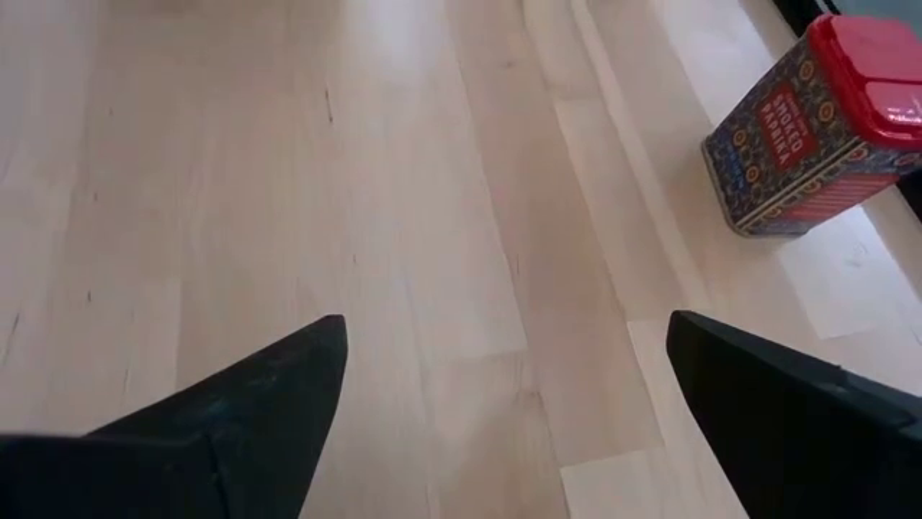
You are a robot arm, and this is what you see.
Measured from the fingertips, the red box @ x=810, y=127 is 0.181m away.
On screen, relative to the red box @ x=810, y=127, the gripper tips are lower.
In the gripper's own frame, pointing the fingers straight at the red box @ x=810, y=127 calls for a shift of 0.138m to the right and 0.040m up.
